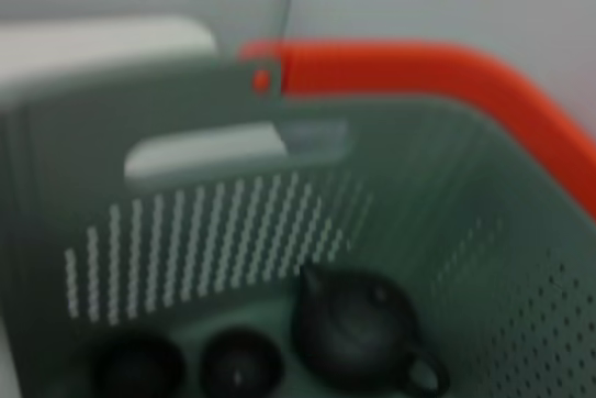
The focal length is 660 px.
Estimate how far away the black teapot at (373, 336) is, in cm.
39.0
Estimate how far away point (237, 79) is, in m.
0.281
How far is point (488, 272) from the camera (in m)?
0.370
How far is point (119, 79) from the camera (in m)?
0.247
